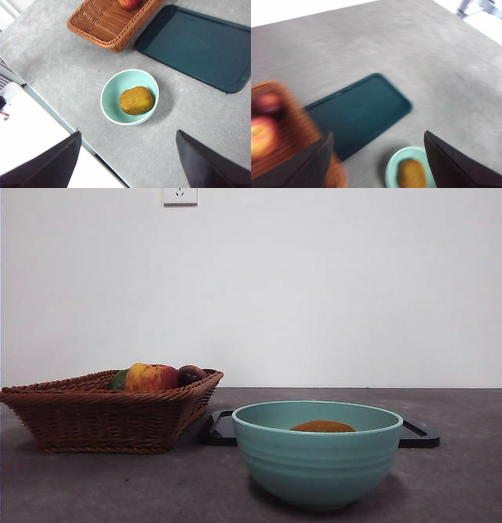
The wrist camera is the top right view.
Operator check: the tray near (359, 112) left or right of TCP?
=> left
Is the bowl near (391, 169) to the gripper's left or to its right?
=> right
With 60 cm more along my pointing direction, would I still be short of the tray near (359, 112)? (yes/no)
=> no
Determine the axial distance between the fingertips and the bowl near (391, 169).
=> ~19.9 cm
